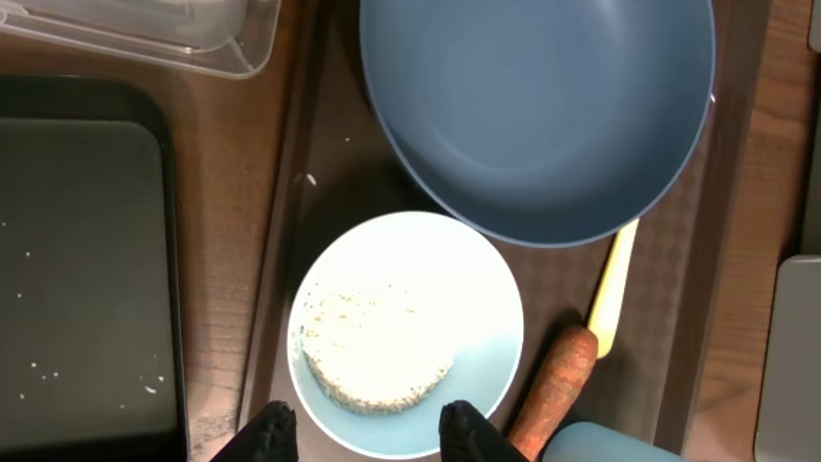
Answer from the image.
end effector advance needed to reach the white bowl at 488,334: 139 millimetres.
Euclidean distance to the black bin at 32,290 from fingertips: 201 millimetres.
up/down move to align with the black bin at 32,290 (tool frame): Down by 37 millimetres.
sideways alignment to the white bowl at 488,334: Right by 67 millimetres.
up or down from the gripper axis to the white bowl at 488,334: Down.
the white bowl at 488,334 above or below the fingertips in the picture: Above.
